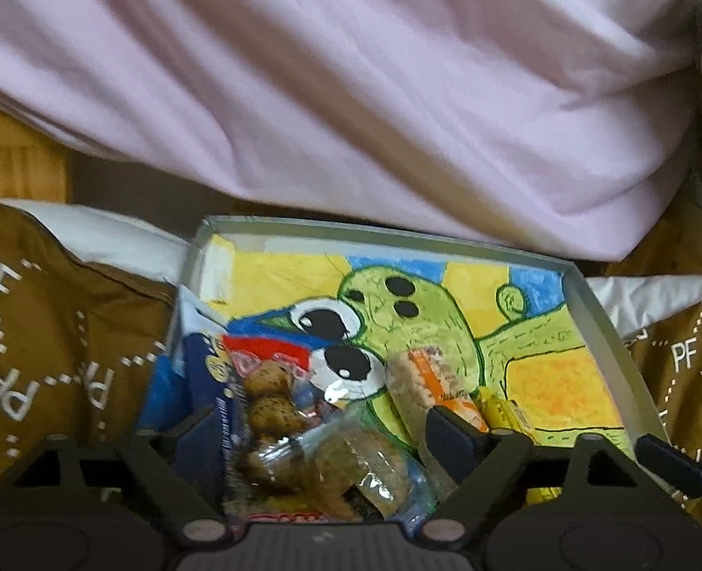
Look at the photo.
Camera-to-spot at pixel column 315, row 224 range?
32.0 centimetres.

For my depth test, please say which of the spot at pixel column 343, row 420 and the spot at pixel column 439, row 179 is the farther object.
The spot at pixel column 439, row 179.

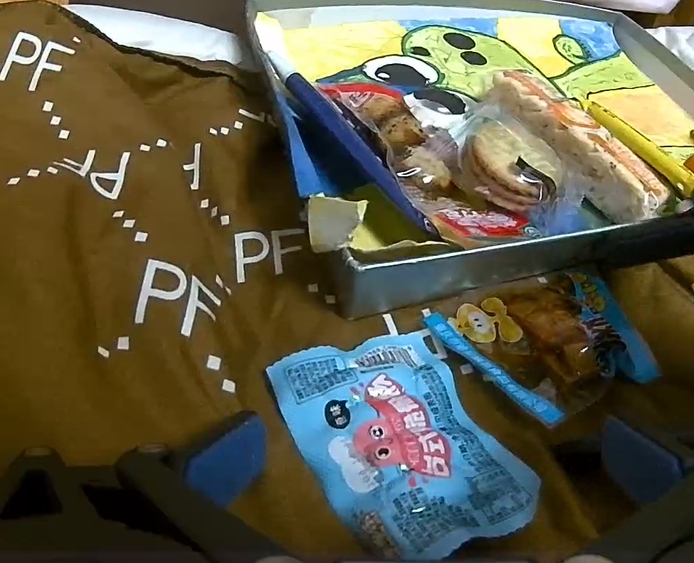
Camera-to-spot at pixel column 308, row 450 range?
16.0 centimetres.

For my depth test, please say which of the spot at pixel column 45, row 38 and the spot at pixel column 118, row 424 is the farther object.
The spot at pixel column 45, row 38.

